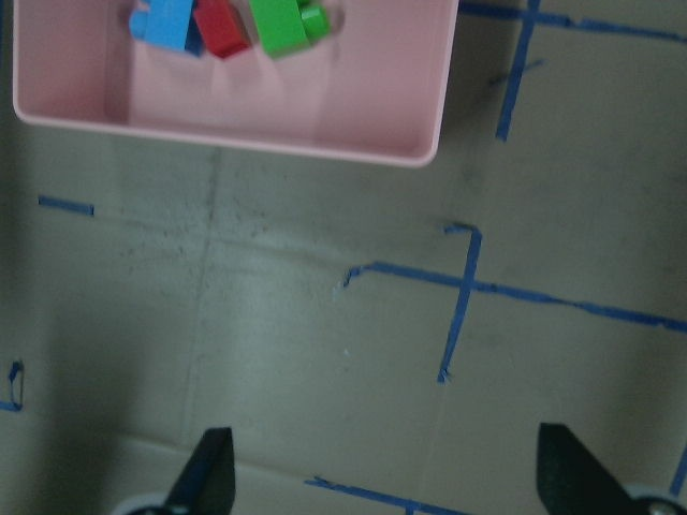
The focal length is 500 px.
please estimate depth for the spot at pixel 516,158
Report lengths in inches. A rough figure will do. That's 17 inches.
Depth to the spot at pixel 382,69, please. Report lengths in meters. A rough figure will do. The spot at pixel 382,69 sits about 0.44 meters away.
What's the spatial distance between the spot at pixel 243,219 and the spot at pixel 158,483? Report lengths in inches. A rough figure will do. Just about 12 inches.
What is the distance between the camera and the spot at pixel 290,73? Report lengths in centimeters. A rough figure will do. I'd estimate 45 centimeters.
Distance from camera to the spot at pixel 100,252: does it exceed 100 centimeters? no
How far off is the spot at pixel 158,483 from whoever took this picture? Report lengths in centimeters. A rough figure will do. 54 centimeters or so.
